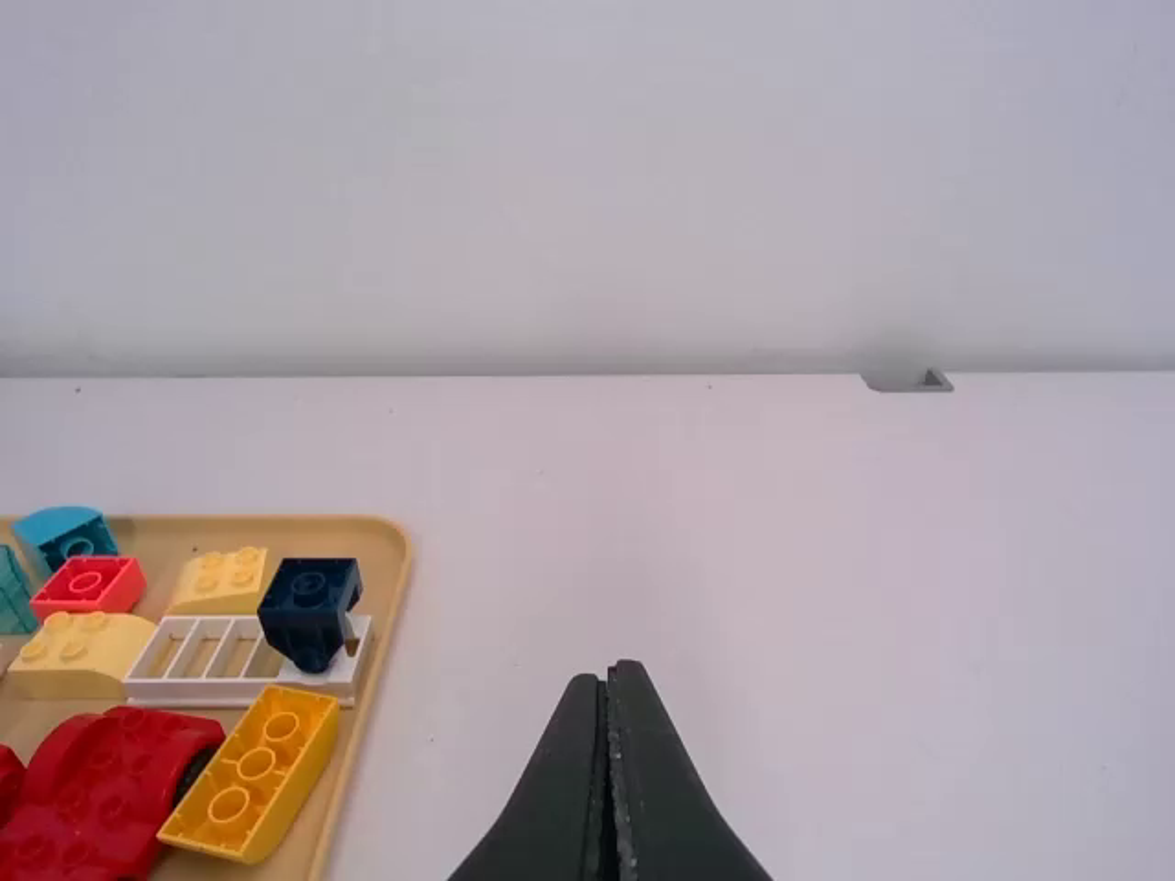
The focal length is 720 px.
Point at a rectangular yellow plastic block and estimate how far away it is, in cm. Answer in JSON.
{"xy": [272, 788], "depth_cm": 25.3}
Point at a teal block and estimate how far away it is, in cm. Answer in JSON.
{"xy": [11, 593], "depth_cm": 33.3}
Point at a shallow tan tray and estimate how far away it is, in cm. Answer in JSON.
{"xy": [388, 584], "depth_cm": 36.7}
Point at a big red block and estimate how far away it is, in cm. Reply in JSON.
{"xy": [120, 797], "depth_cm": 24.7}
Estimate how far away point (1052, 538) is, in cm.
40.4
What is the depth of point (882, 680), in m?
0.32
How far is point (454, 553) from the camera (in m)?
0.39
